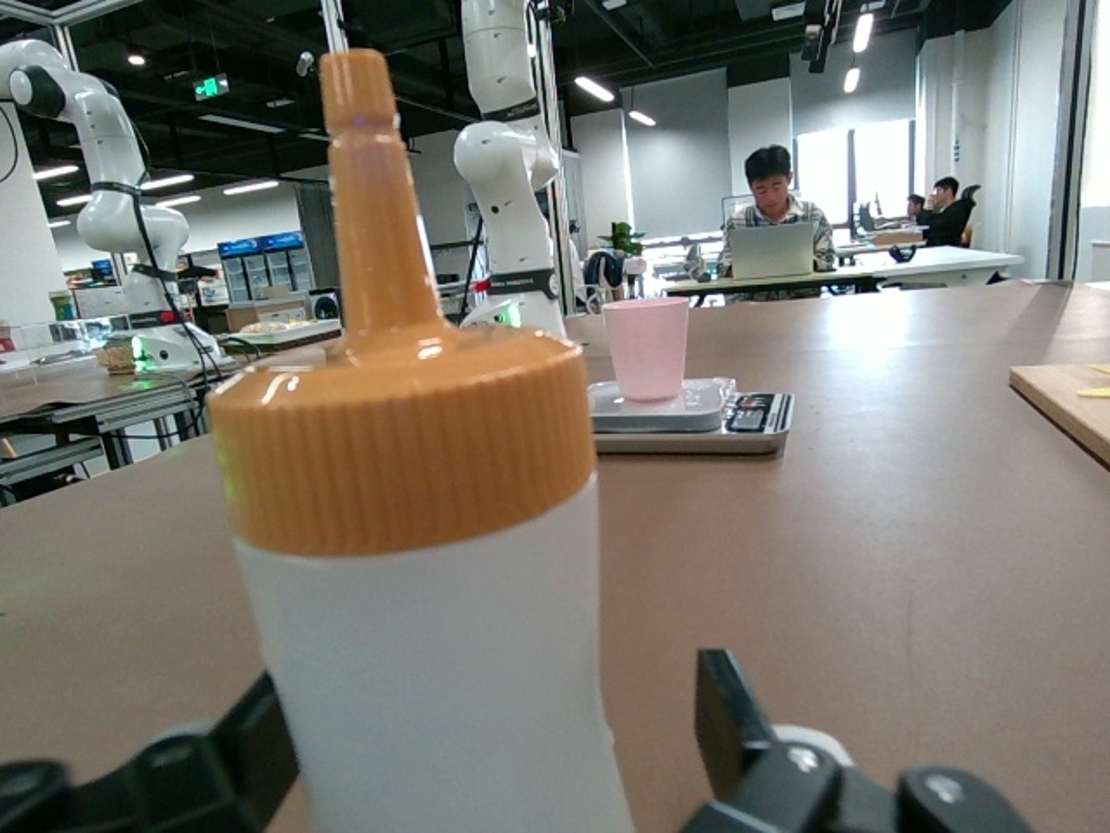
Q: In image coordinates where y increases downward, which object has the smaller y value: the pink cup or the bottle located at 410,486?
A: The pink cup
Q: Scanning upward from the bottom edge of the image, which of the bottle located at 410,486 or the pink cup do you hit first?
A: The bottle
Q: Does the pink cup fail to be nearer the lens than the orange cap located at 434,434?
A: Yes
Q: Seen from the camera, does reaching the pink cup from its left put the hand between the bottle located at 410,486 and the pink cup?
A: Yes
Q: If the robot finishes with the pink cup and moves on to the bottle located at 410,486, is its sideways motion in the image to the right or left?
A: Left
